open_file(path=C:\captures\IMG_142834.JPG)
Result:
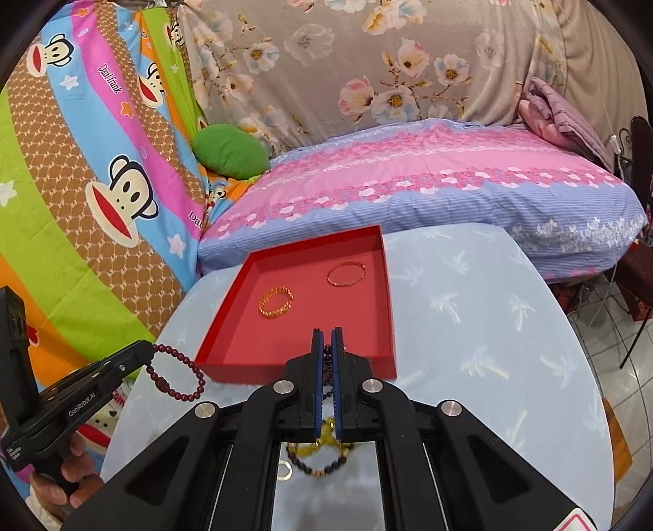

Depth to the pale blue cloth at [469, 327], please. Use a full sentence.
The camera sees the pale blue cloth at [469, 327] at a depth of 252 mm.
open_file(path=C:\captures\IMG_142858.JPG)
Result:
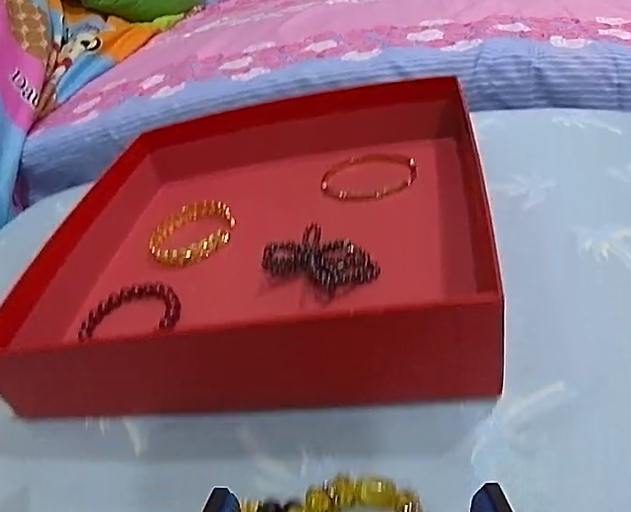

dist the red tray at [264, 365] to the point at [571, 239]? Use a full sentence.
A string stretched from the red tray at [264, 365] to the point at [571, 239] would measure 169 mm.
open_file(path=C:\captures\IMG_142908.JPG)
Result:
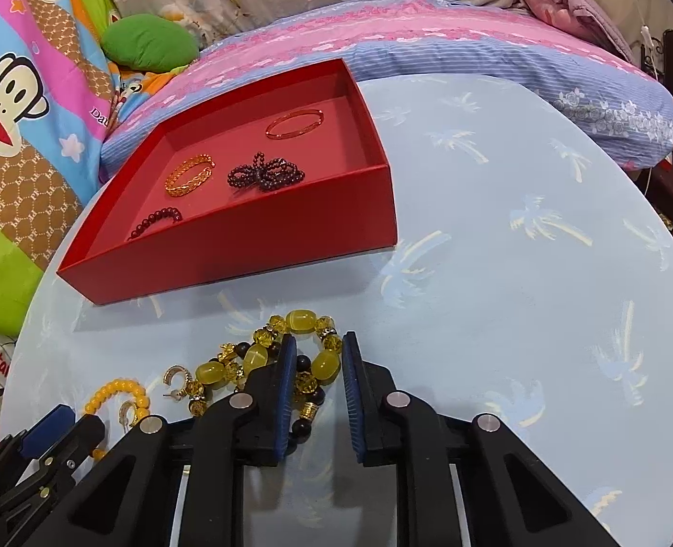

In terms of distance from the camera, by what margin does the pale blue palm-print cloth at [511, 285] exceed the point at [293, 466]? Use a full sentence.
Subtracting the depth of the point at [293, 466] from that of the pale blue palm-print cloth at [511, 285] gives 24 mm.
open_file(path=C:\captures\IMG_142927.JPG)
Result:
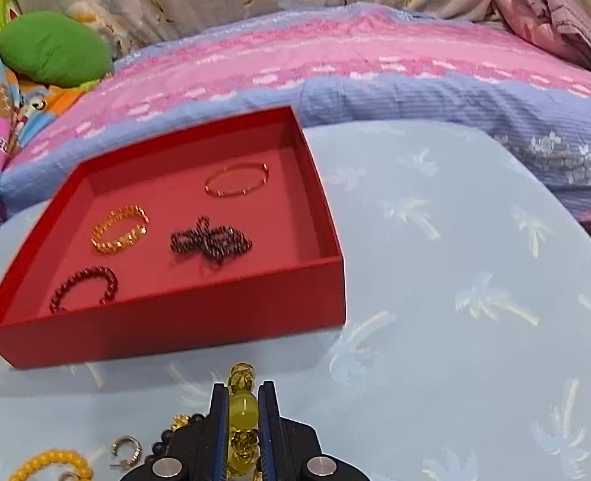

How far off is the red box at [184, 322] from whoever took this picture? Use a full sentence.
From where the picture was taken, the red box at [184, 322] is about 182 mm away.
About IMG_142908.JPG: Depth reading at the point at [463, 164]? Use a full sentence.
The distance between the lens and the point at [463, 164] is 182 mm.
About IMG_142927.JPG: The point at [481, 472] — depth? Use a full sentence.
Seen from the camera, the point at [481, 472] lies at a depth of 127 mm.
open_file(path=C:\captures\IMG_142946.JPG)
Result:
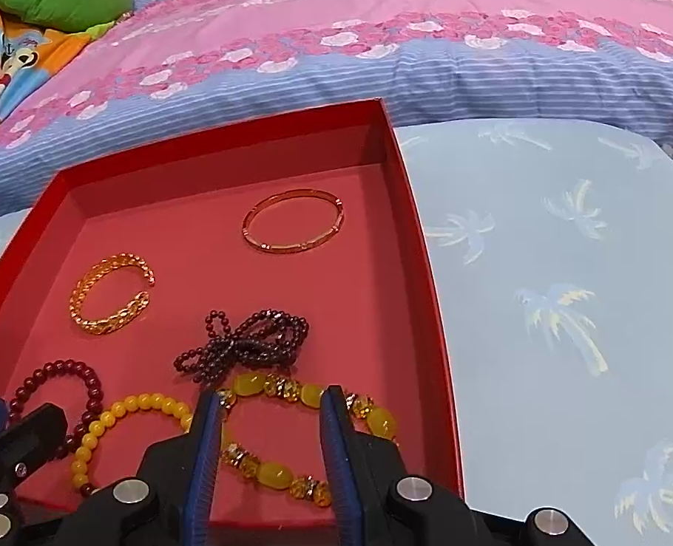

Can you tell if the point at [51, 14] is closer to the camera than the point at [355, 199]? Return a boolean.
False
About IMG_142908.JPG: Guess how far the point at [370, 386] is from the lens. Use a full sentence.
The depth at the point at [370, 386] is 88 mm.
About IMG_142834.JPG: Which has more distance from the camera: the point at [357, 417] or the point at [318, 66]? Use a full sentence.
From the camera's viewpoint, the farther of the point at [318, 66] and the point at [357, 417] is the point at [318, 66].
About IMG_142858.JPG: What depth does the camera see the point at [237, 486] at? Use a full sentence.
The z-distance from the camera to the point at [237, 486] is 192 mm.
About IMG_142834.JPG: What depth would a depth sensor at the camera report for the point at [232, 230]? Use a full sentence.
The camera sees the point at [232, 230] at a depth of 611 mm.
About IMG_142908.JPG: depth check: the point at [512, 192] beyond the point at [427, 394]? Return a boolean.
True
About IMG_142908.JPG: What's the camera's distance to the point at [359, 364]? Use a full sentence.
The camera is separated from the point at [359, 364] by 98 mm.
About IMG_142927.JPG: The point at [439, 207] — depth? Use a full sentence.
The point at [439, 207] lies at roughly 272 mm from the camera.
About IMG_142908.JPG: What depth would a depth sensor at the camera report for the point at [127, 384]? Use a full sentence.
In camera coordinates, the point at [127, 384] has a depth of 136 mm.
